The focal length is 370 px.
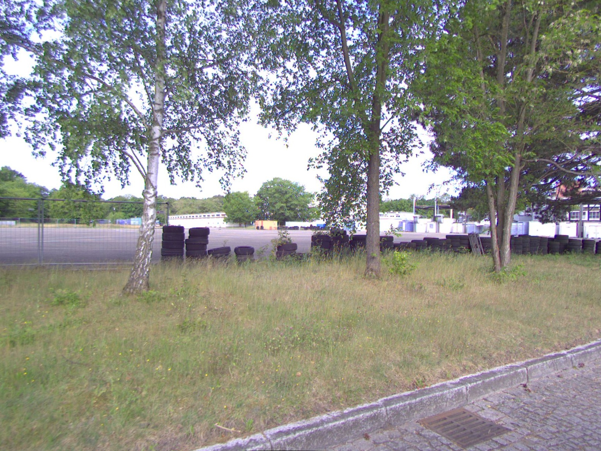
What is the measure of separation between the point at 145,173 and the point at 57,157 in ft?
4.82

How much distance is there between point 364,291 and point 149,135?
466 centimetres

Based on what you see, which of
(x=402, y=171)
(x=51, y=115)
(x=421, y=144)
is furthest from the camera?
(x=402, y=171)

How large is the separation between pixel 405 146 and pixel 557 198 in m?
17.3

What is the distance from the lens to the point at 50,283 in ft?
21.8

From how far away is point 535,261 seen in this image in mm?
12637

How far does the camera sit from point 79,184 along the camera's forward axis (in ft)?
22.3

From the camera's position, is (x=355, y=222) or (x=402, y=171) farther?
(x=355, y=222)

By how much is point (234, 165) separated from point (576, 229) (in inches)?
3219

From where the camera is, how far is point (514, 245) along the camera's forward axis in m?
19.7

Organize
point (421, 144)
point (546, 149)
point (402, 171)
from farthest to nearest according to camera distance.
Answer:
point (546, 149) → point (402, 171) → point (421, 144)

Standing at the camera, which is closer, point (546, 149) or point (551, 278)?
point (551, 278)

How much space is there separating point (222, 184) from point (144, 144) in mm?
2699

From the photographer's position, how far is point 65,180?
6.56m

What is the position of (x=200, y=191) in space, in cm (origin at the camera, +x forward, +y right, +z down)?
(797, -218, -71)

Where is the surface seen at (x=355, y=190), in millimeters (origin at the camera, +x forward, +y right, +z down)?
(9716, 1416, -871)

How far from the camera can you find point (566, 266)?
11476mm

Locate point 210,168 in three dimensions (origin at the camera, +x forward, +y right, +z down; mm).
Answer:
(9088, -2236, -1345)

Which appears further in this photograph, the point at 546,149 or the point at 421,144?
the point at 546,149

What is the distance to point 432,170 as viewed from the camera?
10.1 m

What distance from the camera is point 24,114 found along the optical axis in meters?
7.07

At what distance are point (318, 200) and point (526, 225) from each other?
77501 millimetres

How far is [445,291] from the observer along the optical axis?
23.4 feet
